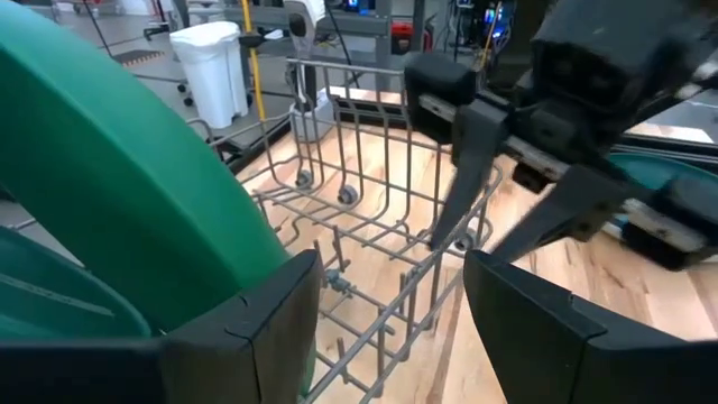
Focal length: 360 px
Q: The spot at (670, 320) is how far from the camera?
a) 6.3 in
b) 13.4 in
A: b
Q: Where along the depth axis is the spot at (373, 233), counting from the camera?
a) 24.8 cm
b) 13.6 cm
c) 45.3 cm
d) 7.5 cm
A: c
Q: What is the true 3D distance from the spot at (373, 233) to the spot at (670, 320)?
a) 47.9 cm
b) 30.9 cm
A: b
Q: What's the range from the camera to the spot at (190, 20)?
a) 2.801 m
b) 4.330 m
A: a
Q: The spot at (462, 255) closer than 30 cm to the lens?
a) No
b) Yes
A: a
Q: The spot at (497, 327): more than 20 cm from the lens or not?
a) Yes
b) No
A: b
